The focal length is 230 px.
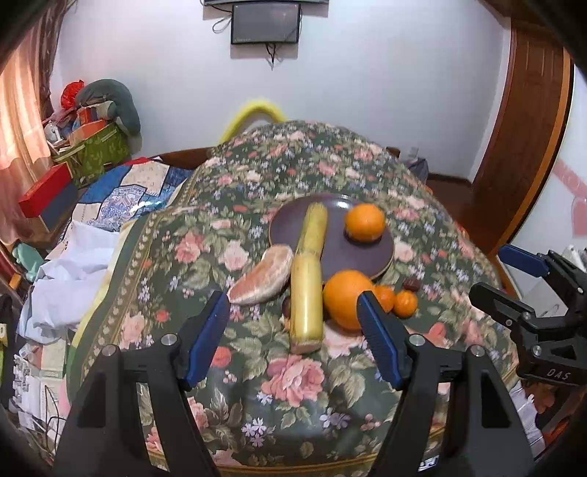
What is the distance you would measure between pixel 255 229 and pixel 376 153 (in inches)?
19.27

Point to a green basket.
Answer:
(95,147)

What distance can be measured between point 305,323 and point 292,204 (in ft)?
0.738

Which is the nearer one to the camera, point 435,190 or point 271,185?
point 271,185

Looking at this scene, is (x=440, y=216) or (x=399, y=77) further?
(x=399, y=77)

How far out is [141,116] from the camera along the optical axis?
45.31 inches

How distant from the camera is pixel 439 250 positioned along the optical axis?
0.360 meters

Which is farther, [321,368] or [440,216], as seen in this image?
[440,216]

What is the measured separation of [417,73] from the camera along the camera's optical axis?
1128 millimetres

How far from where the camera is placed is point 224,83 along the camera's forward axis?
1137 millimetres

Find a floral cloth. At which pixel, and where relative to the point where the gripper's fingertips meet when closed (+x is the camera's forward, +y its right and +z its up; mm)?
(294, 386), offset (52, 0, -108)

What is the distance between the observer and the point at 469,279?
1.024 ft

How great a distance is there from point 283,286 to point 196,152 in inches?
32.57

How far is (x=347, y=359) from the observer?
20.6 cm

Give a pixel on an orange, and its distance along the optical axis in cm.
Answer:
(364, 222), 32.2 cm

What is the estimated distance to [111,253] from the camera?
41.3 centimetres

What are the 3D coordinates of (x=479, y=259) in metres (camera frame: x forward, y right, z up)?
(0.358, 0.392, -0.049)

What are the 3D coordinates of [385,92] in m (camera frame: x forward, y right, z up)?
(1.255, 0.635, 1.011)

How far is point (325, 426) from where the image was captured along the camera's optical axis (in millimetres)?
150

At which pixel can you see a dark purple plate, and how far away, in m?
(358, 252), 0.331 m

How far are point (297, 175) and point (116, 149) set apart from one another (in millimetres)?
1404
